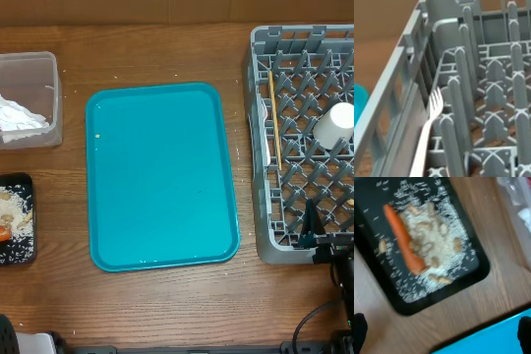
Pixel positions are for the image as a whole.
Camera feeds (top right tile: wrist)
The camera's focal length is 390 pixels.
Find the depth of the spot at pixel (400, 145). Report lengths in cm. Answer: around 32.9 cm
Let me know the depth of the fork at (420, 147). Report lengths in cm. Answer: around 35.7 cm
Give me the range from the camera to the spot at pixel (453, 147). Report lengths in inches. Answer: around 11.4 in
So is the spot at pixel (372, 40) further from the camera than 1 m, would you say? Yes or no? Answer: no
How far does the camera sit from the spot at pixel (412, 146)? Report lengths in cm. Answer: around 35.3 cm
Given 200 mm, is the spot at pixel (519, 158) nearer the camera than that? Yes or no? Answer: no
